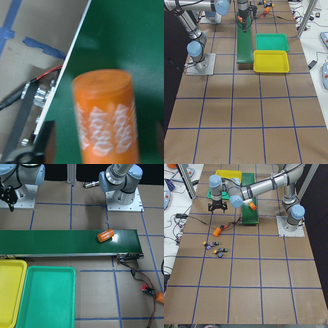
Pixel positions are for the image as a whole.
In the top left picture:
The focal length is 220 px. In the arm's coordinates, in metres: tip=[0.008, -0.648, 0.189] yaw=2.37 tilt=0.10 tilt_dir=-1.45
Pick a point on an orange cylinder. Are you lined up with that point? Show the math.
Orange cylinder: pixel (106, 116)
Going straight down, the gripper lands at: (104, 129)
Gap right in the picture ~ 0.001 m
Gap up in the picture ~ 0.009 m
Picture right, in the arm's axes = (cos(yaw), sin(yaw)) = (cos(2.37), sin(2.37)) = (-0.717, 0.697)
Picture up, in the arm's axes = (-sin(yaw), cos(yaw)) = (-0.697, -0.717)
Move = gap right * picture right + gap up * picture up = 0.001 * (-0.717, 0.697) + 0.009 * (-0.697, -0.717) = (-0.007, -0.006) m
Target = tip + move = (0.008, -0.648) + (-0.007, -0.006) = (0.001, -0.654) m
Distance to move = sqrt((-0.007)**2 + (-0.006)**2) = 0.009 m
Lined up (within 0.02 m)? 0.009 < 0.02, so yes
